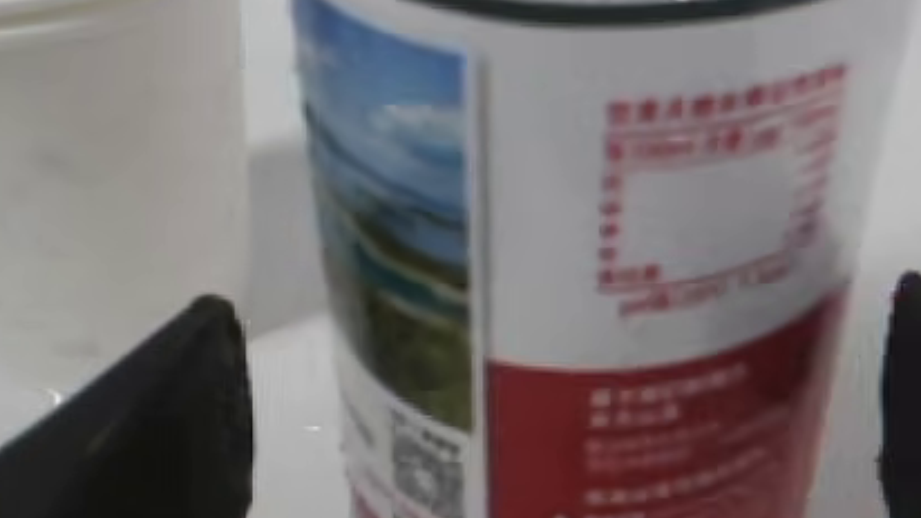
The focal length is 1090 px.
The cup seen at 50,77 is the target. How far do I shift sideways and vertically to align?
[A] right 9.0 cm, up 0.2 cm
[B] left 9.0 cm, up 0.2 cm
B
depth of the cup seen at 50,77
[A] 9.2 cm
[B] 19.5 cm
[C] 87.5 cm
[D] 41.3 cm
B
